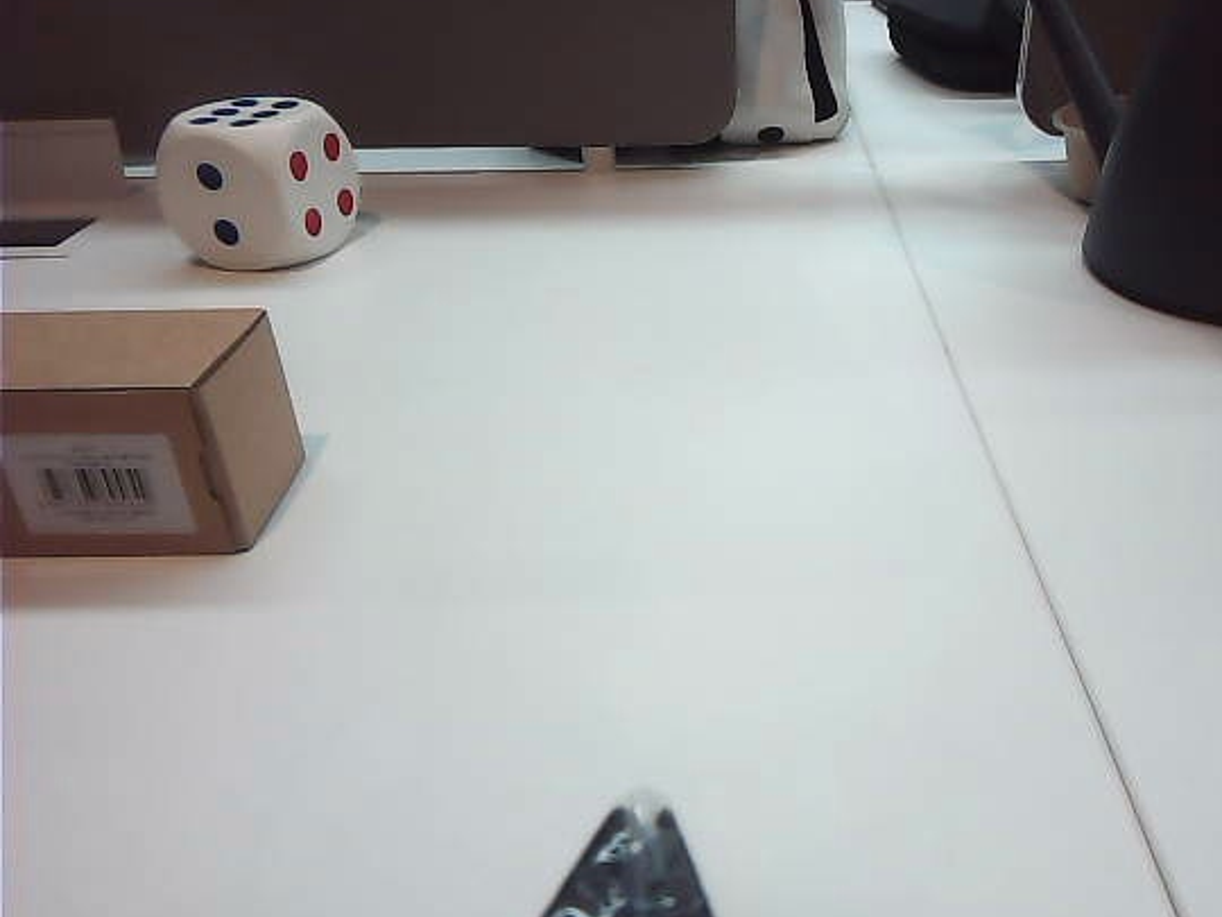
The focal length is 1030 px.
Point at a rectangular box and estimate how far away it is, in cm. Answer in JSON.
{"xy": [148, 424], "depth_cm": 34.5}
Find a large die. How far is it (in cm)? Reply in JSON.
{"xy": [254, 170], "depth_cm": 56.6}
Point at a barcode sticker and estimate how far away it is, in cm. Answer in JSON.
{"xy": [78, 483], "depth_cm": 35.5}
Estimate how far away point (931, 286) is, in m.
0.565
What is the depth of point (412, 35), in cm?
69.6
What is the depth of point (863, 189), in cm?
70.8
